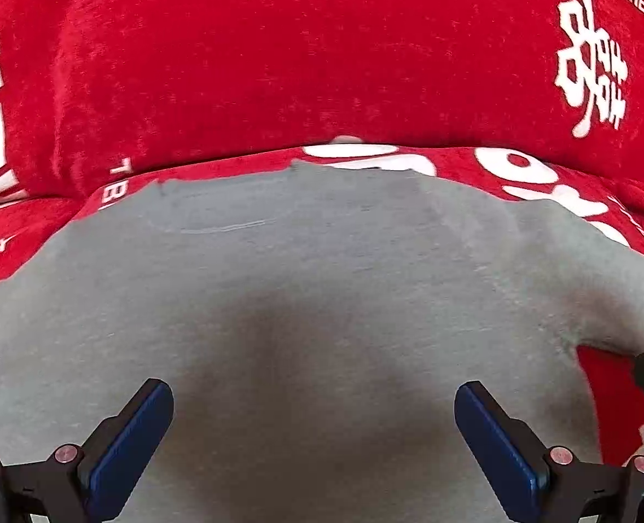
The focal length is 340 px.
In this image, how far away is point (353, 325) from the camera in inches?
7.06

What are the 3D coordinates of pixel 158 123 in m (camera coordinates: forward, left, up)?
(0.286, 0.160, 0.139)

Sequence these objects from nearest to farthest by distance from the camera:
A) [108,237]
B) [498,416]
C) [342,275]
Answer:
[498,416] < [342,275] < [108,237]

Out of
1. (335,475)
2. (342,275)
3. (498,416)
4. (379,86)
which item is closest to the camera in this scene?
(498,416)

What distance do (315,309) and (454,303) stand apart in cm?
8.2

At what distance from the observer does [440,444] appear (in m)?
0.132

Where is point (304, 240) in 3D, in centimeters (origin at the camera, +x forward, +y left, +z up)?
(22.8, 1.2, 1.4)

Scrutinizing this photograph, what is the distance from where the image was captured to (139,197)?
10.98 inches

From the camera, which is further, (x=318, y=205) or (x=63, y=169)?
(x=63, y=169)

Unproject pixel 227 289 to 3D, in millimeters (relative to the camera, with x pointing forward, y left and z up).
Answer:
(199, 57, -16)

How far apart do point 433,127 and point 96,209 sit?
368 millimetres

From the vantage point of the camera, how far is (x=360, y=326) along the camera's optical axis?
17.9 cm

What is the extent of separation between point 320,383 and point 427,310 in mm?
74

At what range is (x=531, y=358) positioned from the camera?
15.7 centimetres

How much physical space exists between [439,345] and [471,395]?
0.255 feet

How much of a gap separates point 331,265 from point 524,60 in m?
0.297

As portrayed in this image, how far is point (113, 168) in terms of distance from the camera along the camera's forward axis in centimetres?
32.0

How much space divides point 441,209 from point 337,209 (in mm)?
81

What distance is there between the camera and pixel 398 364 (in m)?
0.162

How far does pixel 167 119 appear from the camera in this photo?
0.284 m

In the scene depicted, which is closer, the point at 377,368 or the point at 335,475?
the point at 335,475

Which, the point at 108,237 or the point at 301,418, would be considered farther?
the point at 108,237

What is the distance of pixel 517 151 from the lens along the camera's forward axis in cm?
34.0
